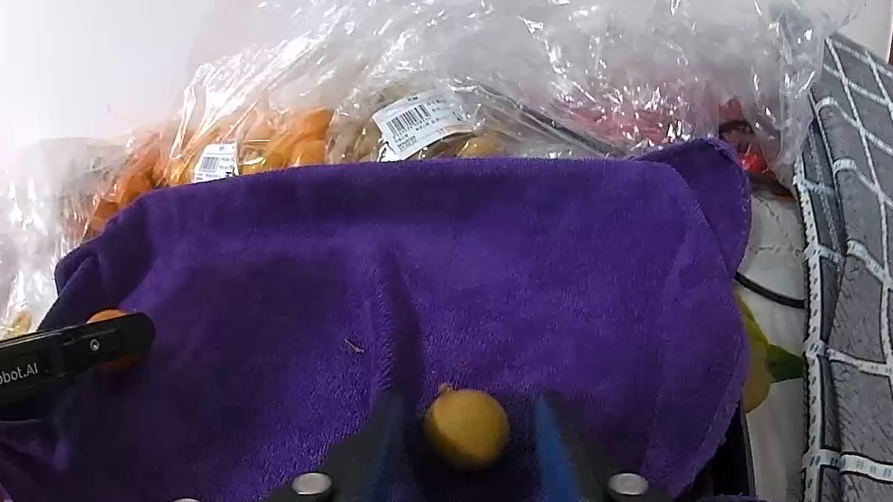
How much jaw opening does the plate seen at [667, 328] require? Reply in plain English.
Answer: I don't see any plate in this image.
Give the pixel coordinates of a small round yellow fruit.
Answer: [467, 429]
